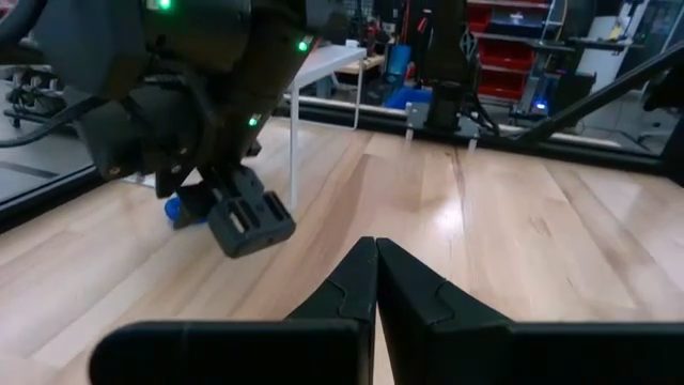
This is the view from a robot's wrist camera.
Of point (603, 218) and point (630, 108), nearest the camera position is point (603, 218).
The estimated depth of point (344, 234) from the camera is 331 mm.
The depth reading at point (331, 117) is 637 mm.
